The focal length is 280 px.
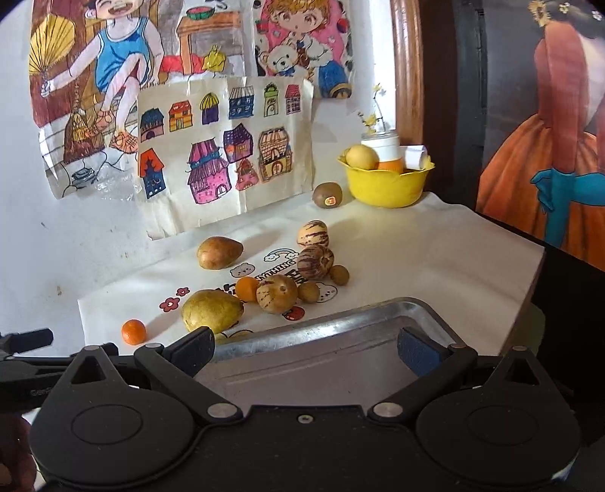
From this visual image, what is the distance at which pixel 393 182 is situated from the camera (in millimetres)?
523

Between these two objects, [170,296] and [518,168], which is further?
[518,168]

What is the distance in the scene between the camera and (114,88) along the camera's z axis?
294 millimetres

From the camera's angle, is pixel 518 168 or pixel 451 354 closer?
pixel 451 354

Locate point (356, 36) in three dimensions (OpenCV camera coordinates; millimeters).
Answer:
(122, -538, 513)

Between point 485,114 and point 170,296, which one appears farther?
point 485,114

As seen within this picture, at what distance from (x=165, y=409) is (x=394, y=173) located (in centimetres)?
52.9

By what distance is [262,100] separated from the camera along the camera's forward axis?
462 millimetres

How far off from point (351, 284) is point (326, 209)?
0.256 m

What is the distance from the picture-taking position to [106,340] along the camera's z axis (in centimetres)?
30.9

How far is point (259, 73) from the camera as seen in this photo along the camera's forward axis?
436 mm

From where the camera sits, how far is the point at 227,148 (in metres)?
0.460

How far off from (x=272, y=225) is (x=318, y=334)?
0.974 feet

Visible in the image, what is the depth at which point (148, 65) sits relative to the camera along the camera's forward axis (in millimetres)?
311

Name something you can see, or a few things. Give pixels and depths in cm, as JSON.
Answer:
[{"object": "yellow bowl", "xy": [385, 185], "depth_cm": 53.2}, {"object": "striped pepino melon", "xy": [277, 293], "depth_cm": 33.3}, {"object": "white cloth", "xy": [416, 246], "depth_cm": 46.4}, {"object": "large yellow-green pear", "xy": [212, 311], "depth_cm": 29.7}, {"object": "brown pear", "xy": [219, 252], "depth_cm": 41.4}, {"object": "small mandarin", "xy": [134, 331], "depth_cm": 29.9}]

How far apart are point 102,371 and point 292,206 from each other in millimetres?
571

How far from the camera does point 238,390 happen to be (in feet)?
0.853

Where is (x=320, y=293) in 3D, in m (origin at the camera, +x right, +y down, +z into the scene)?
(0.020, 0.044, 0.383)
